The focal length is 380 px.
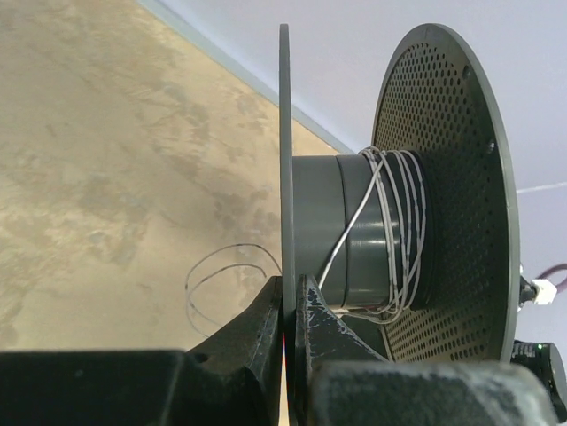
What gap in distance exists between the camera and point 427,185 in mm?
170

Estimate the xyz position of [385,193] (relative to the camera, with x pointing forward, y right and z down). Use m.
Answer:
(0.176, 0.048, -0.009)

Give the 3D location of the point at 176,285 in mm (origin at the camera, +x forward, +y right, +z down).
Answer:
(442, -120, 82)

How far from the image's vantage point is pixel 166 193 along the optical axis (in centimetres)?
45.0

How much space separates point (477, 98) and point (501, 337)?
0.268 feet

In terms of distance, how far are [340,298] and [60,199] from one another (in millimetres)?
310

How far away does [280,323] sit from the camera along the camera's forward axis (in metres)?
0.098

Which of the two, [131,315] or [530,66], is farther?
[530,66]

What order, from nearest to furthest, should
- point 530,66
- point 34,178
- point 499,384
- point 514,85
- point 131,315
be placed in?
1. point 499,384
2. point 34,178
3. point 131,315
4. point 530,66
5. point 514,85

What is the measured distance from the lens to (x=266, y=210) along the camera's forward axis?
564 mm

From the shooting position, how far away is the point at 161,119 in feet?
1.502

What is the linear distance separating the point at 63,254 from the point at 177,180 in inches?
5.76

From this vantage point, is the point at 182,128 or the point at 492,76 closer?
the point at 182,128

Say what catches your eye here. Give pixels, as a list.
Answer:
- cable (393, 222)

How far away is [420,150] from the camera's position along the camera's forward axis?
0.179 metres

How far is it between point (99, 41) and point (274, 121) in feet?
0.859

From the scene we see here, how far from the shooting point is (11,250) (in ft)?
1.103

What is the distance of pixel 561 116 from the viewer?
59.6cm
